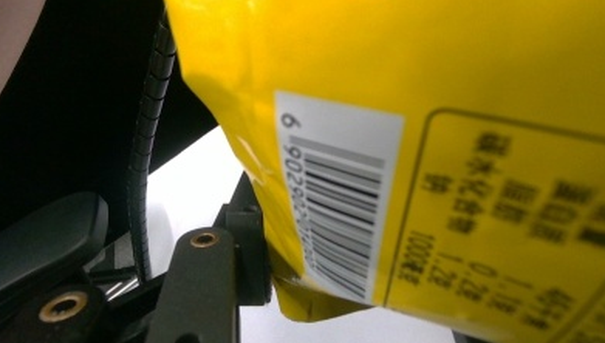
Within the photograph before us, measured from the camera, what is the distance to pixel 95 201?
0.304 metres

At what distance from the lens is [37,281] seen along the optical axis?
0.836 feet

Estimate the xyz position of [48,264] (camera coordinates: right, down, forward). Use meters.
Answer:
(-0.194, 0.072, 0.256)

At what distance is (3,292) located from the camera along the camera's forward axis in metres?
0.246

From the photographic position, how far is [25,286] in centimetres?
25.2

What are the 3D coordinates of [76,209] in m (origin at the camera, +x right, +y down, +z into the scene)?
(-0.200, 0.034, 0.297)

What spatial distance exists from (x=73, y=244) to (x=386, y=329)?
0.244 meters

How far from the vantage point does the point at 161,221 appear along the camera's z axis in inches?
13.31

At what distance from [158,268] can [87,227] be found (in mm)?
68

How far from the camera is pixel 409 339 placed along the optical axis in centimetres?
18.6

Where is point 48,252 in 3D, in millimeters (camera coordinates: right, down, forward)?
(-200, 64, 264)

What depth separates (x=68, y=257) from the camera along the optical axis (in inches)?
10.30

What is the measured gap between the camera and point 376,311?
8.01 inches

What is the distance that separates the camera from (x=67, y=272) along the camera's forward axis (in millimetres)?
265
